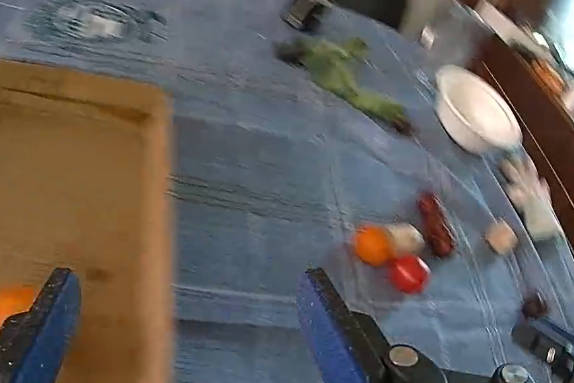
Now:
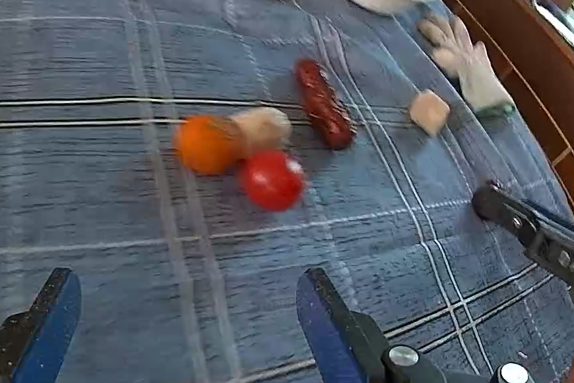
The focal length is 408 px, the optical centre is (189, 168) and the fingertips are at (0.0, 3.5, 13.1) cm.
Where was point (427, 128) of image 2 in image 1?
[498, 249]
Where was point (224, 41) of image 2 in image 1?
[375, 168]
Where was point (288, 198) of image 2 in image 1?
[417, 287]
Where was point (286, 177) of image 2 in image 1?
[419, 273]
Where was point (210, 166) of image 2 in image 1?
[373, 258]
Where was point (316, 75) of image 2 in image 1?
[432, 203]
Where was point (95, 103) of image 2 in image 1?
[300, 203]
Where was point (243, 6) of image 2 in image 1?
[385, 140]
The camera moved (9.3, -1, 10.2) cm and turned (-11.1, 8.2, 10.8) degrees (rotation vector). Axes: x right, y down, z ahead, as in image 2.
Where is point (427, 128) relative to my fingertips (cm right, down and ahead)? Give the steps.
Match in image 1: (498, 249)
Lens distortion: too large to triangulate
Depth ≈ 27.8 cm
Right of the camera ≈ 18.6 cm
Down from the camera ≈ -3.1 cm
Offset = (right, down, depth) - fingertips = (18.6, -3.1, 27.8) - (0.0, 3.5, 13.1) = (18.6, -6.6, 14.7) cm
Between the fingers? no
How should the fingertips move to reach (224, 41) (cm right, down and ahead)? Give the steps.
Match in image 1: (375, 168)
Lens distortion: too large to triangulate
Depth ≈ 28.1 cm
Right of the camera ≈ 2.5 cm
Down from the camera ≈ -9.1 cm
Offset = (right, down, depth) - fingertips = (2.5, -9.1, 28.1) - (0.0, 3.5, 13.1) = (2.5, -12.6, 15.0) cm
Between the fingers? no
